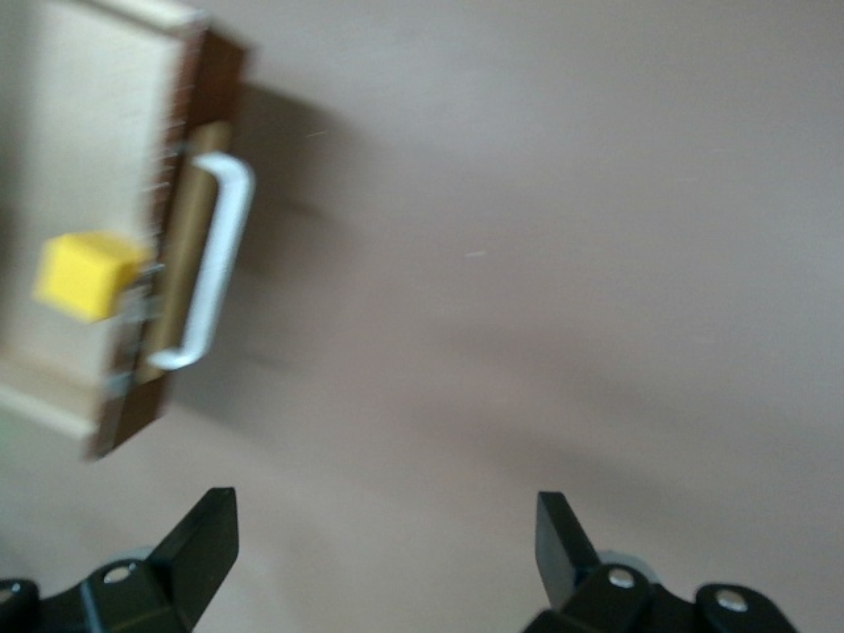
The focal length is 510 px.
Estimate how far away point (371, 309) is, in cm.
51.4
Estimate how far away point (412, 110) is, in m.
0.466
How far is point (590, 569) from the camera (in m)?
0.113
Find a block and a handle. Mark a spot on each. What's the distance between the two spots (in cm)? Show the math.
Block: pixel (86, 276), depth ≈ 36.7 cm
Handle: pixel (210, 257), depth ≈ 40.7 cm
Gap across the image ≈ 7.6 cm
Depth gap = 40.7 - 36.7 = 4.0 cm
Distance = sqrt(gap across the image^2 + depth gap^2) = sqrt(7.6^2 + 4.0^2) = 8.6 cm
